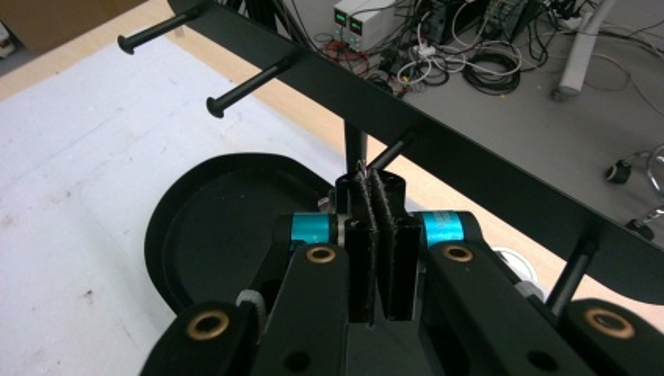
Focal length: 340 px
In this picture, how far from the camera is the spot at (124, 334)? 10.4 inches from the camera.
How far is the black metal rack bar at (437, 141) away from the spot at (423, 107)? That's roughly 50.9 inches.
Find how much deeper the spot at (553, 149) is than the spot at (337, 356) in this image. Looks like 45.9 inches.
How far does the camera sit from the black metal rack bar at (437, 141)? The camera is 4.8 inches from the black metal rack bar at (437, 141).
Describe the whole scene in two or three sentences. A black robot gripper with teal cylindrical parts is held over a pale work surface, with its two jaws close together. A long black bar with pegs runs diagonally across the view, and a rounded black base or tray sits beneath it. In the background, electronics and tangled cables lie near a grey floor.
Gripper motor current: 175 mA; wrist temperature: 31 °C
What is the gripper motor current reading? 175 mA
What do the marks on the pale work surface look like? Faint smudges and small specks
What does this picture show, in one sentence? It shows a close view of a robot gripper in front of a black rack with pegs, in a workspace with cables in the background.
